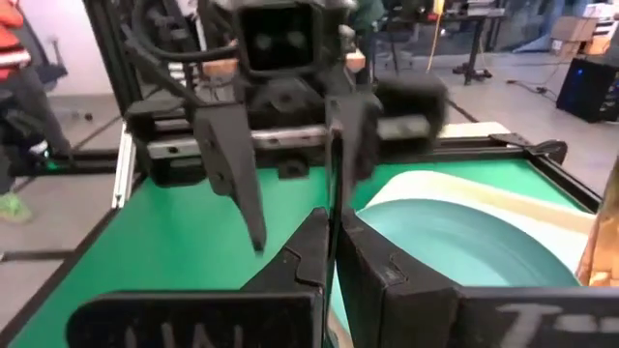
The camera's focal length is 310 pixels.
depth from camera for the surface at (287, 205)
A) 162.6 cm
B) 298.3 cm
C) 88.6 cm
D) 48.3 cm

D

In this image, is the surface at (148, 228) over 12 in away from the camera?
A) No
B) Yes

B

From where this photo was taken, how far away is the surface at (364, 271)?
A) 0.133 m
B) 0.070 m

B

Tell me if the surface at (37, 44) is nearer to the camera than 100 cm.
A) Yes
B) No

B

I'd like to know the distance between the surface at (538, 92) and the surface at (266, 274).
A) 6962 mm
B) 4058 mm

B

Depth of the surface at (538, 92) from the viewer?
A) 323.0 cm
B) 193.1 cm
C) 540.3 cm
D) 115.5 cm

A

